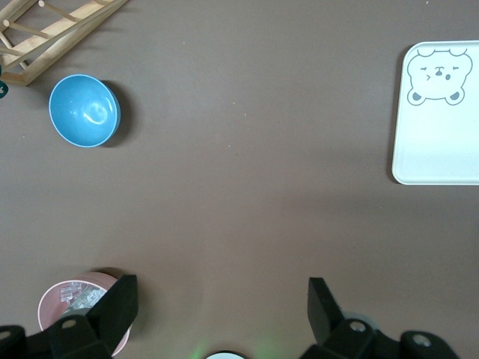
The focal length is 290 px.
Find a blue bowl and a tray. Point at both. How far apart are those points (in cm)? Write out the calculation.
Blue bowl: at (84, 111), depth ≈ 57.9 cm
Tray: at (438, 161), depth ≈ 57.4 cm
Gap across the image ≈ 71.6 cm
Depth gap = 57.9 - 57.4 = 0.5 cm
Total distance = sqrt(gap across the image^2 + depth gap^2) = sqrt(71.6^2 + 0.5^2) = 71.6 cm
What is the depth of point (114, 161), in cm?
61.7
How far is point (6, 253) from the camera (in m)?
0.681
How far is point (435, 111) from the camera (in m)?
0.556
